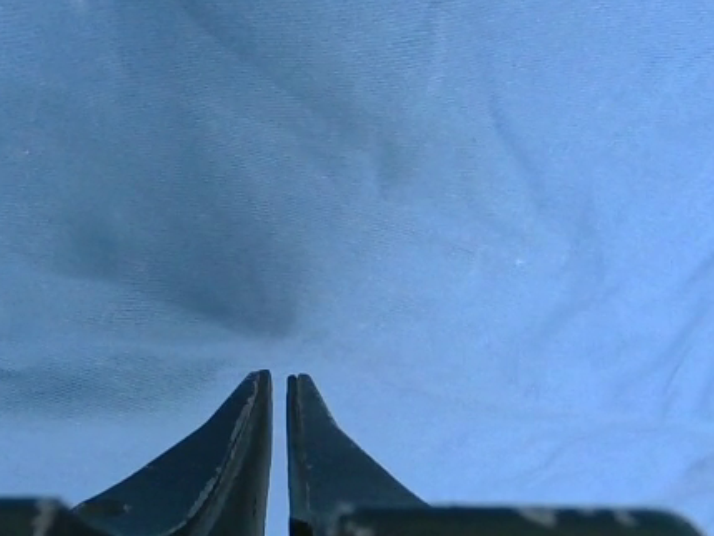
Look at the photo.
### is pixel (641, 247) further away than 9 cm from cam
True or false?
true

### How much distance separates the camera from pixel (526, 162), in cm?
approximately 15.8 cm

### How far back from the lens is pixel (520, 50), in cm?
approximately 13.8 cm

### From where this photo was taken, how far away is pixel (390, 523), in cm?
approximately 3.2 cm

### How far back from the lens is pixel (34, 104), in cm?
approximately 11.5 cm

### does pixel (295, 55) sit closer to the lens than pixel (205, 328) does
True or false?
true

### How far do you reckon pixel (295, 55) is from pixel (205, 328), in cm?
approximately 7.1 cm

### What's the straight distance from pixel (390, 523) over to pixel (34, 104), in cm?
approximately 11.0 cm

